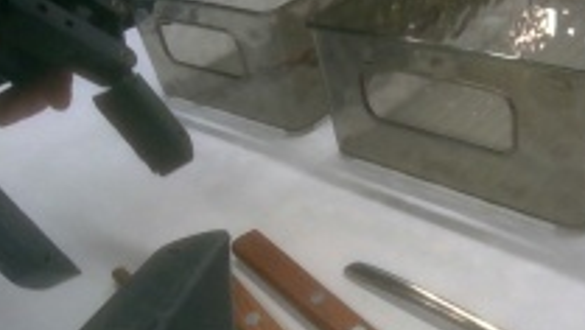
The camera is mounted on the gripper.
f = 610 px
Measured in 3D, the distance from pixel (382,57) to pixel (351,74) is 1.1 inches.
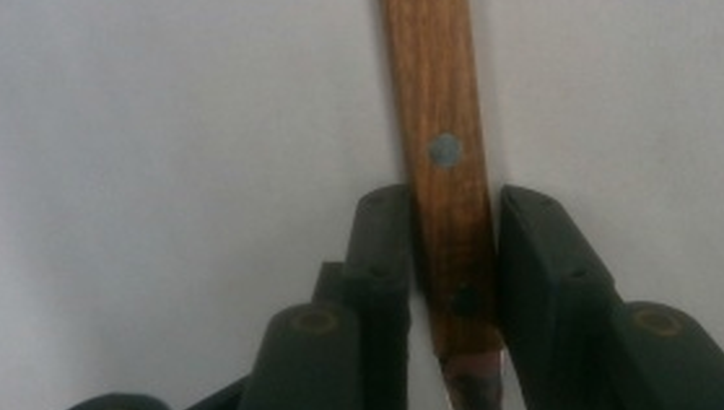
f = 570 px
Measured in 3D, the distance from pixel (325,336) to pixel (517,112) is 2.4 inches.
